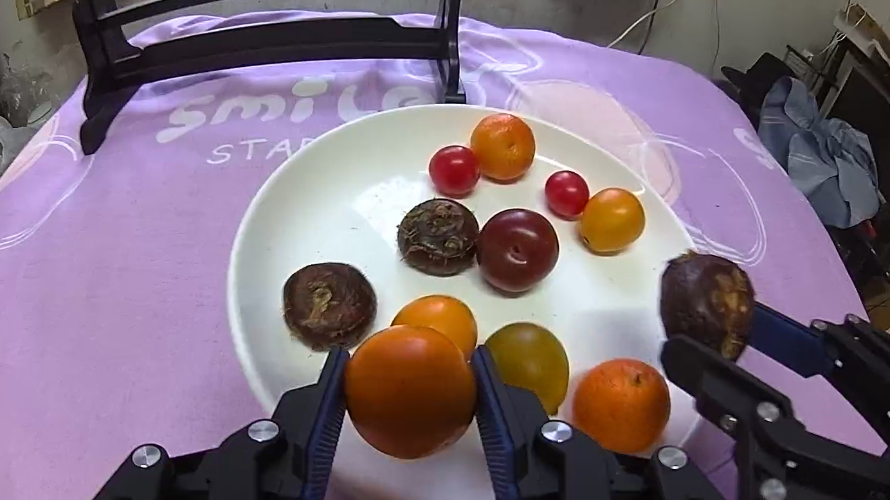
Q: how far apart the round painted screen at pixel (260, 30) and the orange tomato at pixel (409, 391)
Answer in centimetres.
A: I'd say 33.8 centimetres.
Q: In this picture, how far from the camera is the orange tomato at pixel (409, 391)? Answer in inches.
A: I'd estimate 3.8 inches.
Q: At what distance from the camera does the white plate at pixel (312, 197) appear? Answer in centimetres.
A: 22.0 centimetres or so.
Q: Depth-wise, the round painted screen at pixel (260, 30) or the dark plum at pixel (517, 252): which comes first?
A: The dark plum is in front.
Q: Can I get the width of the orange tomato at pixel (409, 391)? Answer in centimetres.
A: Best guess: 3.5 centimetres.
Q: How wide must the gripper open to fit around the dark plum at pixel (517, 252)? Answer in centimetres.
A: I'd estimate 4.1 centimetres.
